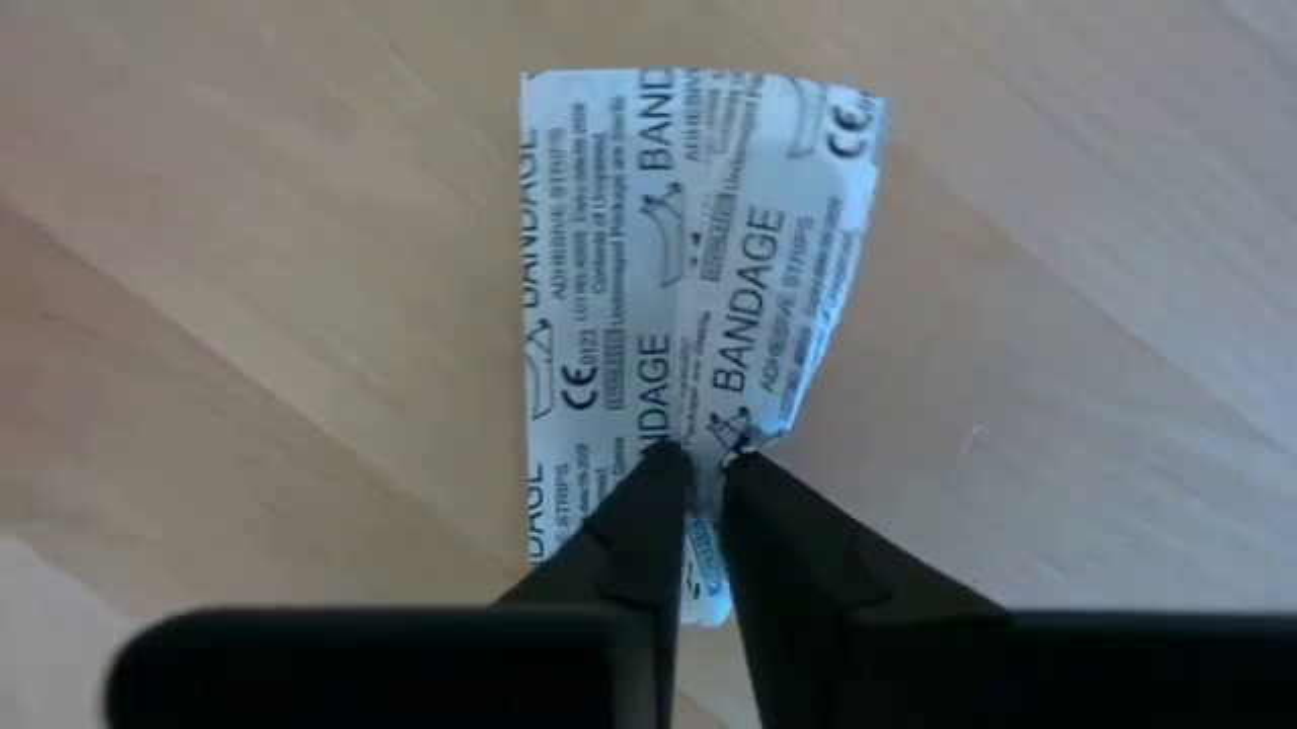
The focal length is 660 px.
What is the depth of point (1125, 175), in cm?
9.6
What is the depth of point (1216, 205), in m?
0.096
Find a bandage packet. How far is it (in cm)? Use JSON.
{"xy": [690, 264], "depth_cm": 9.2}
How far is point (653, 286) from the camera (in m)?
0.094
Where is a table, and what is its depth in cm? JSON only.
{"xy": [246, 304], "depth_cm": 10.2}
